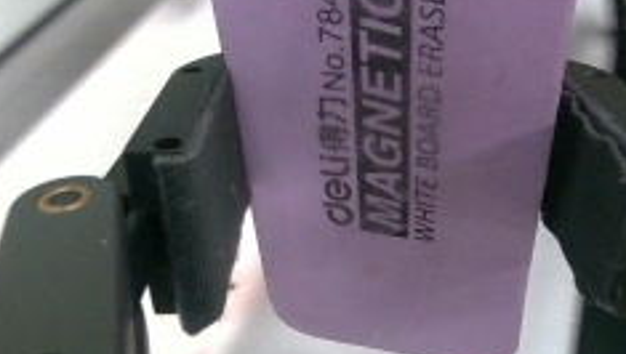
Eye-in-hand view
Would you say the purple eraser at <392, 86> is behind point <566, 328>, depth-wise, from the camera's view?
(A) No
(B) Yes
(A)
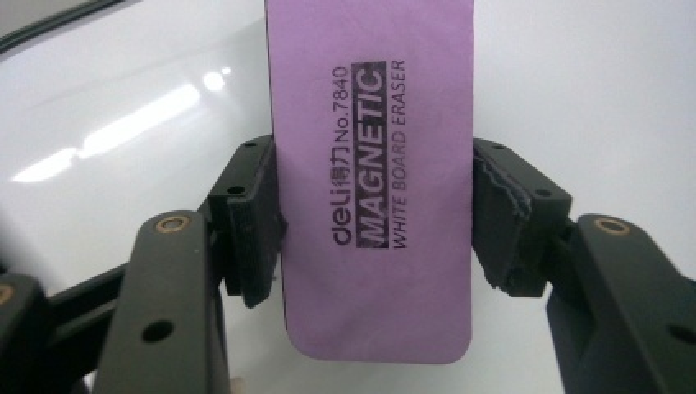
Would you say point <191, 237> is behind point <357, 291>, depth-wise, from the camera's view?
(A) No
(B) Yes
(A)
